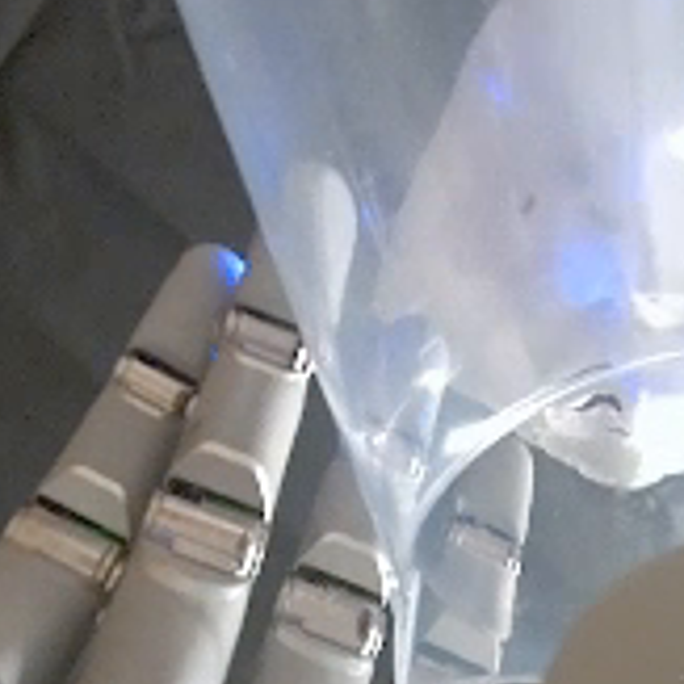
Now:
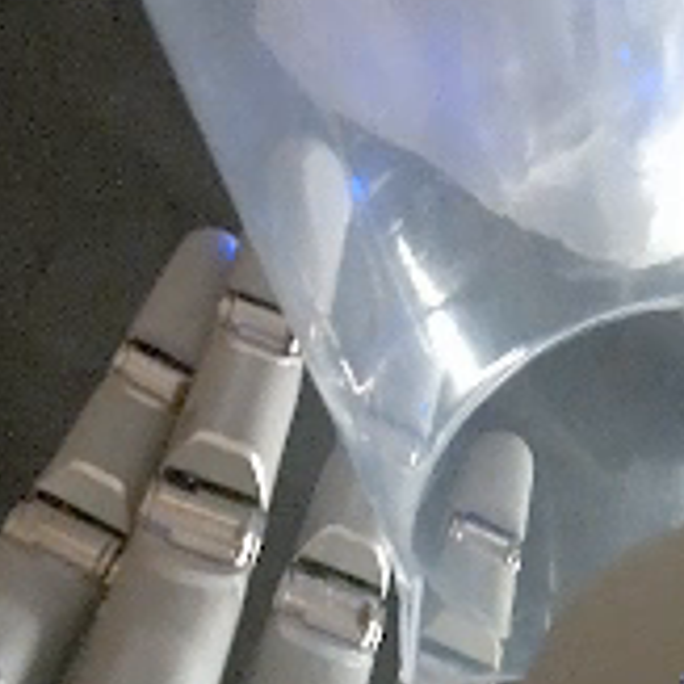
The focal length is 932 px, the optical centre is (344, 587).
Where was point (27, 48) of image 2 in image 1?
out of view
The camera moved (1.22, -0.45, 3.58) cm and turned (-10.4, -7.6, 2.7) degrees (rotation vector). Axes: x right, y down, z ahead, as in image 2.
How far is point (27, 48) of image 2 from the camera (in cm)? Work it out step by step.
In image 1: out of view, so can't triangulate
Depth by eye ≈ 44.1 cm
